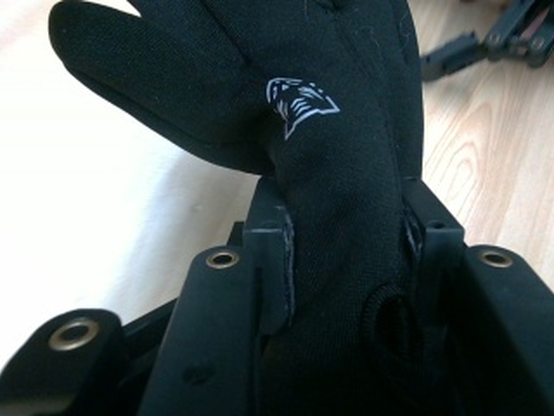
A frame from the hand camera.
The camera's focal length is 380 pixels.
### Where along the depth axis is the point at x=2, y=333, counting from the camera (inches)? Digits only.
6.4

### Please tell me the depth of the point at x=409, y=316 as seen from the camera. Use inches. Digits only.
3.1

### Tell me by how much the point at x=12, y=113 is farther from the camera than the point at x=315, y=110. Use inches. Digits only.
3.9

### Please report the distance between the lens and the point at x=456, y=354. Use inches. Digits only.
2.9

